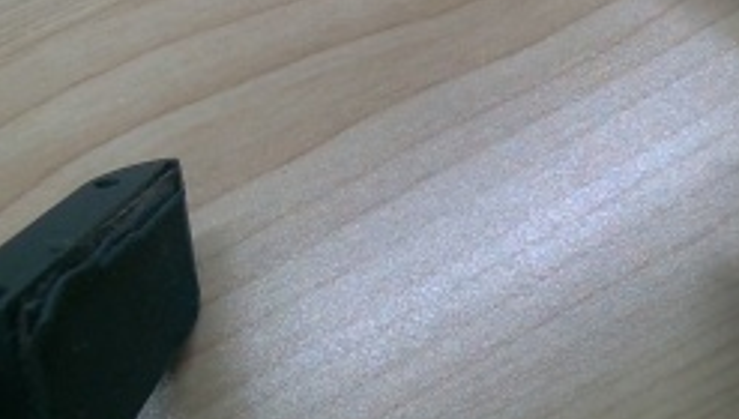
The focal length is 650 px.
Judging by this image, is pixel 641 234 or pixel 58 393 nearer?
pixel 58 393

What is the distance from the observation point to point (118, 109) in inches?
4.67

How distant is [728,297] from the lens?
0.097 m

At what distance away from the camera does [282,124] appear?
0.115 m

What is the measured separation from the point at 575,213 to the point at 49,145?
90 mm

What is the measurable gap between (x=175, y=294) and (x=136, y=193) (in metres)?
0.015

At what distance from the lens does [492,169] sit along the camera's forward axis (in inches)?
4.28

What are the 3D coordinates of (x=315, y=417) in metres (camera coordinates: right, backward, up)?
(-0.008, -0.096, -0.030)

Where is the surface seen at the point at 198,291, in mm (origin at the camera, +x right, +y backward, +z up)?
(-26, -102, -12)

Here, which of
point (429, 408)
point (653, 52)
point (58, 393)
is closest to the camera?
point (58, 393)

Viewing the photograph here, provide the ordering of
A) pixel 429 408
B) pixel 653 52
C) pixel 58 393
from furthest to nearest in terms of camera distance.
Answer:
pixel 653 52 → pixel 429 408 → pixel 58 393

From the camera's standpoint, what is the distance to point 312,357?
99mm

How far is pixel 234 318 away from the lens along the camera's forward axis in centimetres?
10.2

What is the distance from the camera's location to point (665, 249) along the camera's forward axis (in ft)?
0.330

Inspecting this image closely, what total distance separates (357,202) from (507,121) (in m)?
0.030

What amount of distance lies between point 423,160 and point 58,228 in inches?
2.25

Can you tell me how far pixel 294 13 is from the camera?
12.4 cm

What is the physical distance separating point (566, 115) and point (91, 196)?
76 millimetres

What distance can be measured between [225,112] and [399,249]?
0.131 ft

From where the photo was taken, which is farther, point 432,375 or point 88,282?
point 432,375

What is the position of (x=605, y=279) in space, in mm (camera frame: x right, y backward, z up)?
(38, -100, -11)

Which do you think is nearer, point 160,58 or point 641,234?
point 641,234

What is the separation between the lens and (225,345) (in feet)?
0.331
